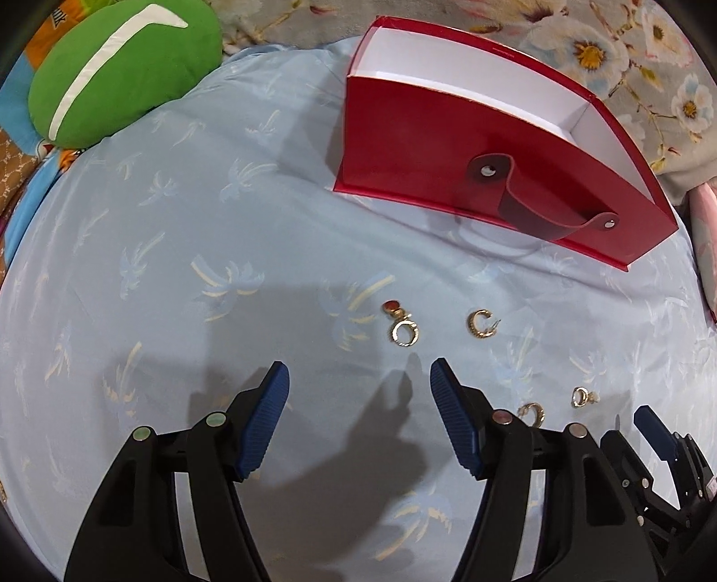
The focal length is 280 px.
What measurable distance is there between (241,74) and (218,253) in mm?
305

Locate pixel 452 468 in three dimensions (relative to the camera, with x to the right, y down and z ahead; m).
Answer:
(0.049, 0.093, 0.118)

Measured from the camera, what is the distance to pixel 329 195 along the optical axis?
0.619ft

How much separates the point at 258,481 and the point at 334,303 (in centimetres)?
10.5

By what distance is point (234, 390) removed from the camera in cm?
12.6

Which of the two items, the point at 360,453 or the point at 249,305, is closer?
the point at 360,453

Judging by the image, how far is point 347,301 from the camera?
15.5 cm

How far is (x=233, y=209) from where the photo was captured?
6.97 inches

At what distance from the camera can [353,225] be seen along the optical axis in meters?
0.178

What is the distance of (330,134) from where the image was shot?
0.741ft

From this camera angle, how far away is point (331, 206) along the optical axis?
18.3 cm

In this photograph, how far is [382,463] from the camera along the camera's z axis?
11.7 cm

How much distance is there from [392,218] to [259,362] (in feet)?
0.411

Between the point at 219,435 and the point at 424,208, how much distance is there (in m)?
0.187

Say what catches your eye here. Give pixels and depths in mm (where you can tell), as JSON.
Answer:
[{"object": "open gold hoop", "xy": [478, 323]}, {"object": "red stone", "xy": [391, 306], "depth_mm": 155}, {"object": "pale blue bedsheet", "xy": [179, 277], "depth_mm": 150}]

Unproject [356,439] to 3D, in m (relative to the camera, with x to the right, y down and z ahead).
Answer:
(-0.001, 0.073, 0.122)

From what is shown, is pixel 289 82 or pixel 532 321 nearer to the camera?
pixel 532 321

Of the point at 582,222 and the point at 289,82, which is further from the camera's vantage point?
the point at 289,82
